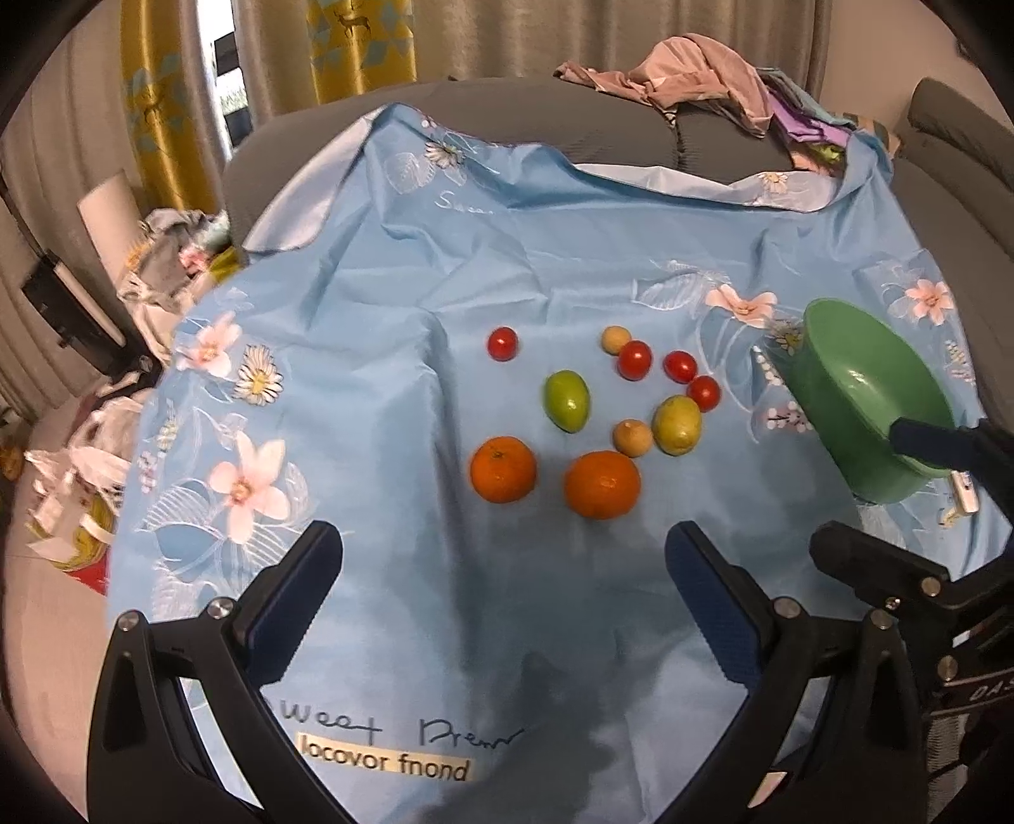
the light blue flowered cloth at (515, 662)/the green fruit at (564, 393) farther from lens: green fruit
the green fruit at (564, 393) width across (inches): 1.3
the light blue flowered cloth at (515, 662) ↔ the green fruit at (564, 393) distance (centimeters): 17.6
